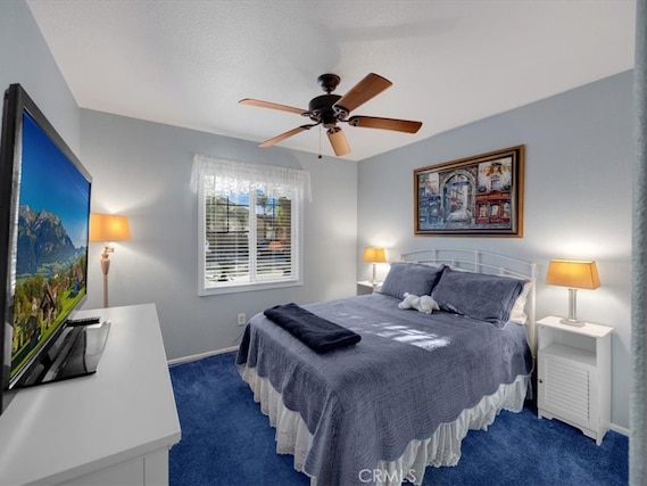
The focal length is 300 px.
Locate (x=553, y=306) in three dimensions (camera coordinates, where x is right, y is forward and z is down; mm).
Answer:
(1897, 2571, 528)

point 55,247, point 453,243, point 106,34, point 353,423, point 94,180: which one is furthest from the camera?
point 453,243

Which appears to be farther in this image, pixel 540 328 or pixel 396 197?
pixel 396 197

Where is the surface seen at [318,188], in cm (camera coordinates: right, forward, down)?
(-7, 415, -76)

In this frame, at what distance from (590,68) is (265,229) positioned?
126 inches

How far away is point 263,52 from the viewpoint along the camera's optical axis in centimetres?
189

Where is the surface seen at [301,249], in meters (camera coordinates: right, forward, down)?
(-0.30, 3.98, 0.09)

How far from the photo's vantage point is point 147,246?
2920 millimetres

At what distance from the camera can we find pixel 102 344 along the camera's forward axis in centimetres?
124

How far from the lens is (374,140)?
3629 millimetres

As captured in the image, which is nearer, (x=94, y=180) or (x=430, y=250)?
(x=94, y=180)

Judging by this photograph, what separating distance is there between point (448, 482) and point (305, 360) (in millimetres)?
1023

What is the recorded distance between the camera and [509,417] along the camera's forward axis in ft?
7.61

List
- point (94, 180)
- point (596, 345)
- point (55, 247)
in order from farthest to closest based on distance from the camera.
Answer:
point (94, 180) > point (596, 345) > point (55, 247)

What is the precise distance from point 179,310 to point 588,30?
382 cm

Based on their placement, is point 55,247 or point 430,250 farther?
point 430,250

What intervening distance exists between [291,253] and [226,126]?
1714 mm

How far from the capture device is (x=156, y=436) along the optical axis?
2.31ft

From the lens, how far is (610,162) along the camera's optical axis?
2273 millimetres

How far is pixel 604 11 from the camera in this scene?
5.37ft

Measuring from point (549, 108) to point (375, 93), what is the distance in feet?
5.86

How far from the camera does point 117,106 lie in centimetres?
259

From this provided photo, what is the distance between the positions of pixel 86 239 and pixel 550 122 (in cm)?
349
